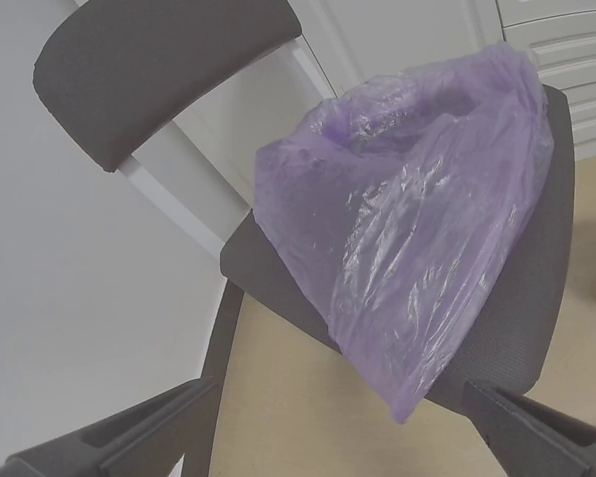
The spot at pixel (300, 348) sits 72.1cm from the camera.
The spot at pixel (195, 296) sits 84.0cm from the camera.
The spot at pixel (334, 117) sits 29.2cm from the camera.
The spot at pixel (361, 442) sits 47.0cm from the camera.
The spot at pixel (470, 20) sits 38.4cm from the camera.
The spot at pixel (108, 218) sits 65.9cm from the camera.
